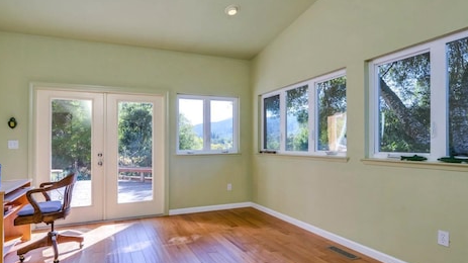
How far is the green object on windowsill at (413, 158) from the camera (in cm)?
233.0
